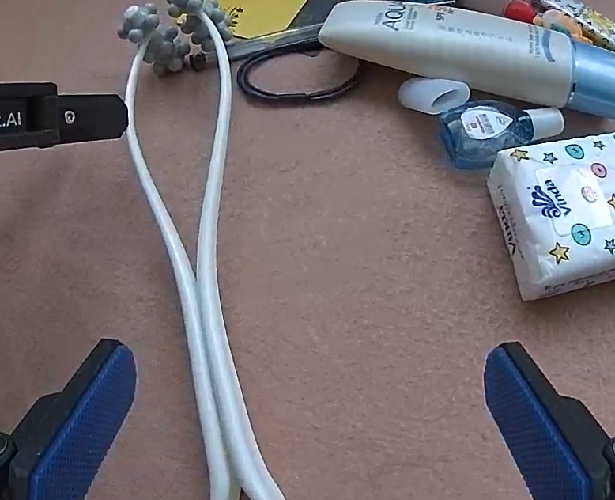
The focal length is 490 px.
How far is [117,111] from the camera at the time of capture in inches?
7.27

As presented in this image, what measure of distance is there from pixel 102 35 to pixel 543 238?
26.4 centimetres

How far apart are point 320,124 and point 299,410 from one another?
0.120 m

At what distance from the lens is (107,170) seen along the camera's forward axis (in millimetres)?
214

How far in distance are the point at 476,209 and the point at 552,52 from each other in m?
0.077

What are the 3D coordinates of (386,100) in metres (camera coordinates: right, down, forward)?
(0.036, -0.067, 0.211)

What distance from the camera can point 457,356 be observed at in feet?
0.534

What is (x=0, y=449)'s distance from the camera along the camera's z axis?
0.068 m

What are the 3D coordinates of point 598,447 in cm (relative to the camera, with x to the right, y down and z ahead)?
(5.1, 3.6, 6.9)

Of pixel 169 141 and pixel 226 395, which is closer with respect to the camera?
pixel 226 395

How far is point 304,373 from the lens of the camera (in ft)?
0.550

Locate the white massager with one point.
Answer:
[201,217]

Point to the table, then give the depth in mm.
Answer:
[345,336], 171 mm

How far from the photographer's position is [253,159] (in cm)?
20.6

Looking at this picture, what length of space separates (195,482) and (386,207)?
12.6 centimetres

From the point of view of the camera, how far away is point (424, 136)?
0.657 feet

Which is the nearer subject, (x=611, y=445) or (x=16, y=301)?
(x=611, y=445)

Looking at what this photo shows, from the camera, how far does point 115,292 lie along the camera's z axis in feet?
0.618

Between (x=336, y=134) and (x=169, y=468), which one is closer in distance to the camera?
(x=169, y=468)
